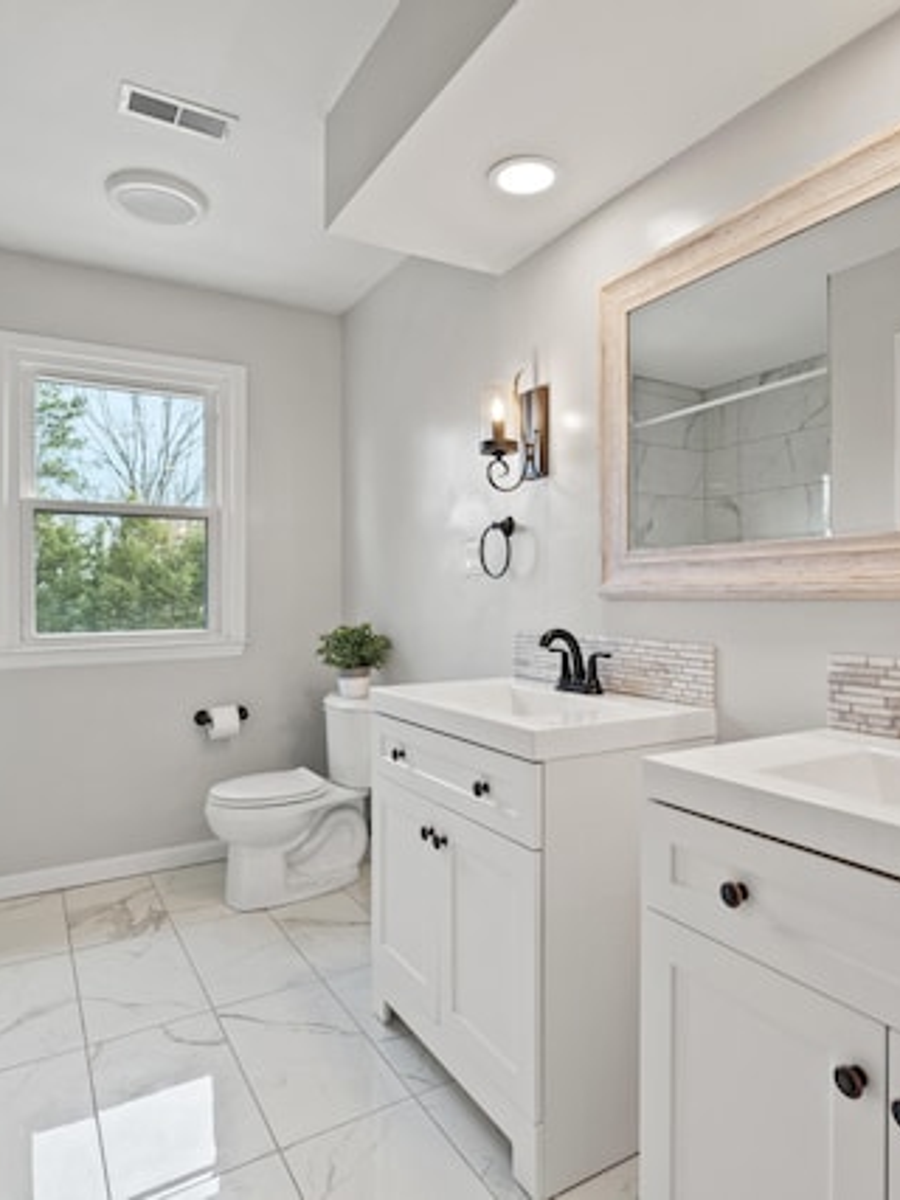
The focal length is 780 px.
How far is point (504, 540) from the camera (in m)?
2.493
